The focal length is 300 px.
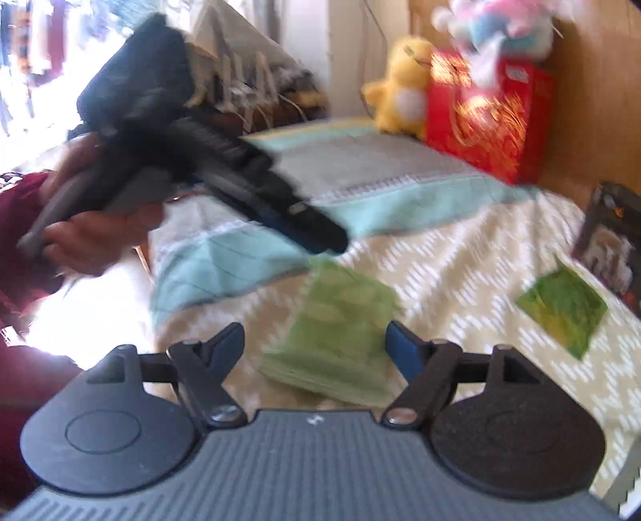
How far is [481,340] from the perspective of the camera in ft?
0.530

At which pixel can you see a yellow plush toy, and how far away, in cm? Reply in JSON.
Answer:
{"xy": [401, 84], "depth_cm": 48.0}

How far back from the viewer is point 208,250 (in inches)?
10.28

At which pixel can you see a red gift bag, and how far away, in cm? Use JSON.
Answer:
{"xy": [485, 120], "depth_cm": 37.2}

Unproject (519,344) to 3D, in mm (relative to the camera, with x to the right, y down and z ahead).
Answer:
(132, 55, 154)

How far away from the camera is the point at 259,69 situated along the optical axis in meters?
0.705

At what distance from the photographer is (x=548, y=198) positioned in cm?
33.0

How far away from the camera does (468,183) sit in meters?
0.351

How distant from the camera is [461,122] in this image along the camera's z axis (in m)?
0.415

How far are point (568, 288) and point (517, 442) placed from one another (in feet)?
0.686

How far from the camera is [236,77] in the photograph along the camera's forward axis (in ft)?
2.230

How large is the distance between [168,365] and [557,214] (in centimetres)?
42.8

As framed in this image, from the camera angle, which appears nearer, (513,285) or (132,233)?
(132,233)

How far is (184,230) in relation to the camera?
0.291 metres

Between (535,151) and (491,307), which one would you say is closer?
(491,307)

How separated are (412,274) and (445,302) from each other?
0.128ft

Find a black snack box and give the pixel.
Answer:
(613,237)

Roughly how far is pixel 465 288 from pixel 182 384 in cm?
19.5

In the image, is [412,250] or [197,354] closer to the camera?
[197,354]

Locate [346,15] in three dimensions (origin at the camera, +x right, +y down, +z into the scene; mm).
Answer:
(86, -657, 601)
